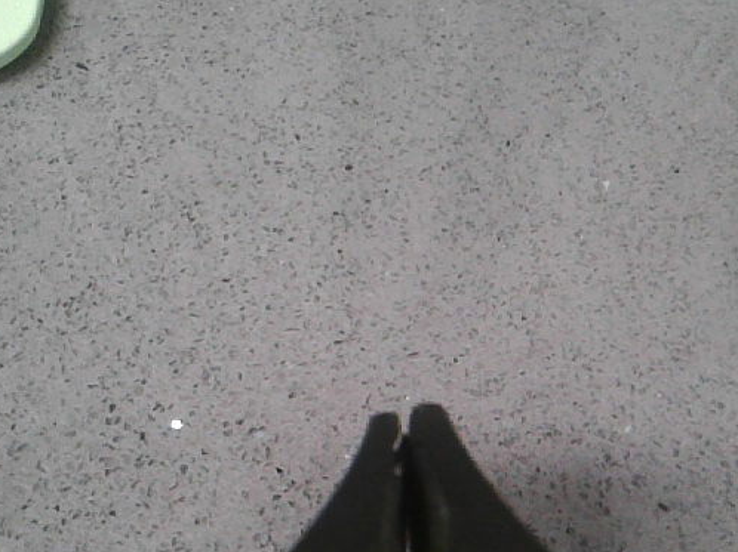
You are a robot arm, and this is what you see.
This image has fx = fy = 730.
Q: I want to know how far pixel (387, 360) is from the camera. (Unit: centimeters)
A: Looks like 26.7 centimeters.
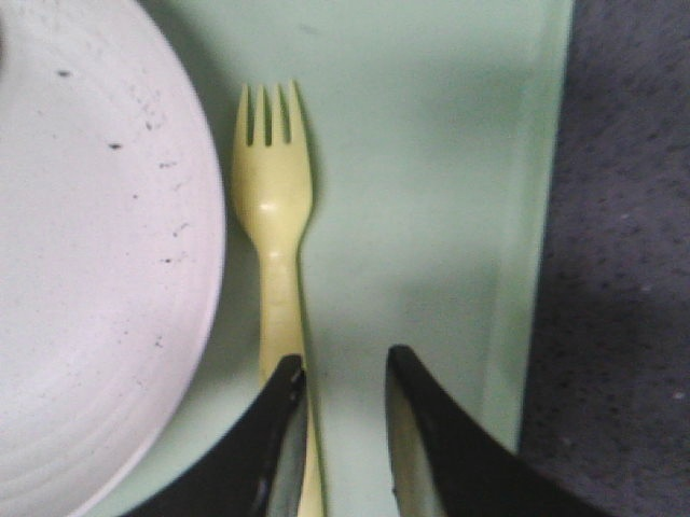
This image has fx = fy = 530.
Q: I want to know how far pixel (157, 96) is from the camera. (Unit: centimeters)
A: Looks like 17.1 centimeters.
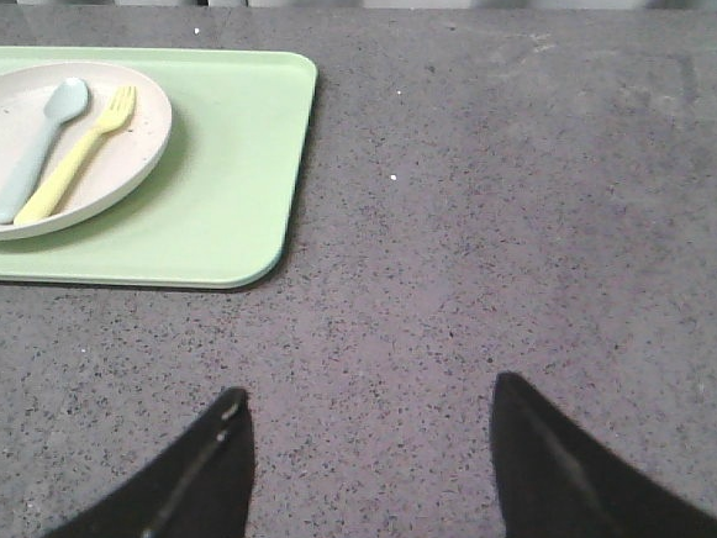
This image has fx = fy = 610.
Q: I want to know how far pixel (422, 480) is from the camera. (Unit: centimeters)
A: Looks like 30.1 centimeters.
